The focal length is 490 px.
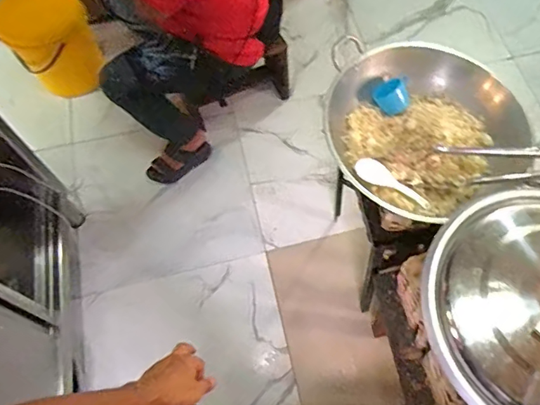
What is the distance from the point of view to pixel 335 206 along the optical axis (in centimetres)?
171.1

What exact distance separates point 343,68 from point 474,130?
1.119ft

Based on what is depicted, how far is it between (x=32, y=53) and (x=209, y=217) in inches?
35.21

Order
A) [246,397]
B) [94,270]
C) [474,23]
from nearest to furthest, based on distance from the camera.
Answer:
[246,397], [94,270], [474,23]

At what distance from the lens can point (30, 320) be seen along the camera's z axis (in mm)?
1278

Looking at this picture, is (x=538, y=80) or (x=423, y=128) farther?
(x=538, y=80)

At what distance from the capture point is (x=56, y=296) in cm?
148.2

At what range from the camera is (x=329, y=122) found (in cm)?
111.3

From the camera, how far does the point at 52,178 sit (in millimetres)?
1652

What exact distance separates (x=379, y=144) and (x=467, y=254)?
39.6 cm

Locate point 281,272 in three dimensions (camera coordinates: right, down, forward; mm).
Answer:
(44, 234, 1650)

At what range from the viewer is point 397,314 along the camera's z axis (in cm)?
112.6

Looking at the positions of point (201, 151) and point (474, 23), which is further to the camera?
point (474, 23)

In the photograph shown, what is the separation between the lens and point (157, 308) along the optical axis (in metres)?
1.62

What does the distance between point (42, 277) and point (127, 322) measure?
0.28 m

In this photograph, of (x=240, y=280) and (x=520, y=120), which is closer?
(x=520, y=120)

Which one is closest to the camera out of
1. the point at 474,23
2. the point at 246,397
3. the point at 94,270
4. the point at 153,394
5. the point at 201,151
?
the point at 153,394

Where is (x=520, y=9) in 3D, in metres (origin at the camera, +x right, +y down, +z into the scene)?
(1.214, -0.938, 2.229)

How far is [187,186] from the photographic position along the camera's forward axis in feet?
5.78

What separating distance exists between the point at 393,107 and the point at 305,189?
2.085 feet

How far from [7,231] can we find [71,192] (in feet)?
1.26

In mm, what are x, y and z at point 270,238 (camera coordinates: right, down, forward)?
(8, 123, 1684)

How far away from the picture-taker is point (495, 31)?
2.18 meters
